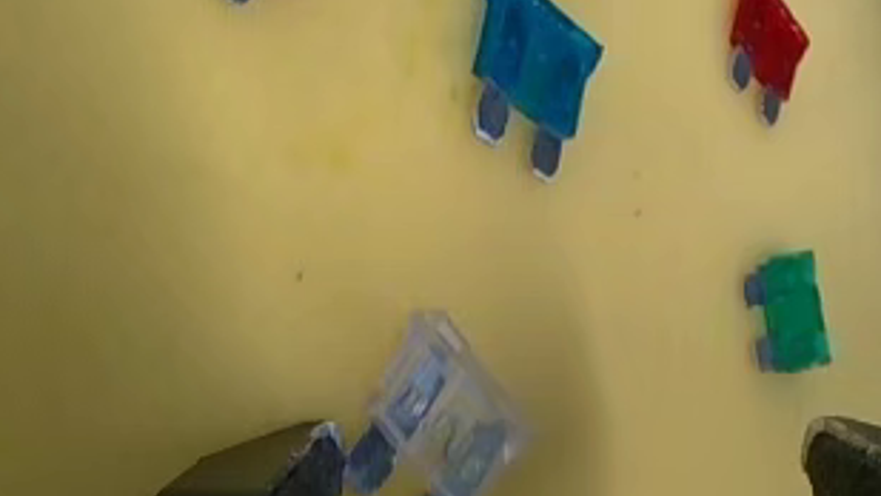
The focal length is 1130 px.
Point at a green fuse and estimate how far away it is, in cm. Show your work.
Location: (796, 343)
Edges: (776, 258), (796, 370)
Size in the image = √((796 − 776)² + (370 − 258)²) = 114 px
Physical size ≈ 1.7 cm
Distance from the camera = focal length × physical size ÷ size in the image = 1130 × 1.7 ÷ 114 = 16.9 cm
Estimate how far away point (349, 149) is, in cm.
10.8
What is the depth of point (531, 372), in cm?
12.4
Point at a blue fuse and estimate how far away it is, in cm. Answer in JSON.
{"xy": [537, 58], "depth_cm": 12.9}
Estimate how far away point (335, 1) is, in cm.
10.9
